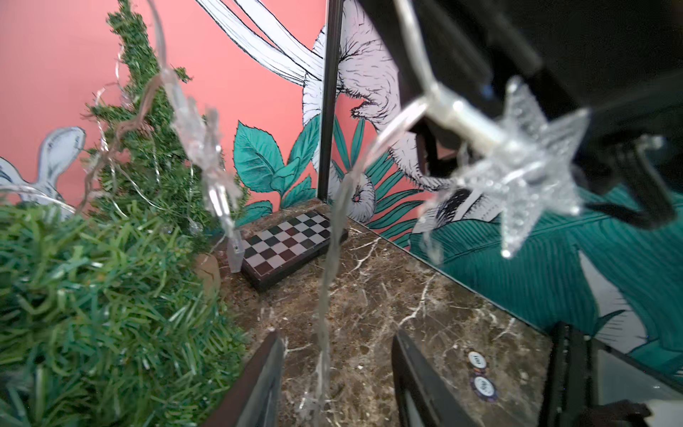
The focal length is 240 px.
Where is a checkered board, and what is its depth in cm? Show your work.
Pixel: (292, 244)
Edges: (242, 272), (328, 218)
Span in pixels = sqrt((328 - 242)^2 + (272 - 218)^2) = 102 px
Actual span ≈ 27.4 cm
Depth = focal length * actual span / span in pixels = 240 * 27.4 / 102 = 64.5 cm
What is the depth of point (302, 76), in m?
0.701
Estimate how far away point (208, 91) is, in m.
0.552
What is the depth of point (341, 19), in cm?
67.9
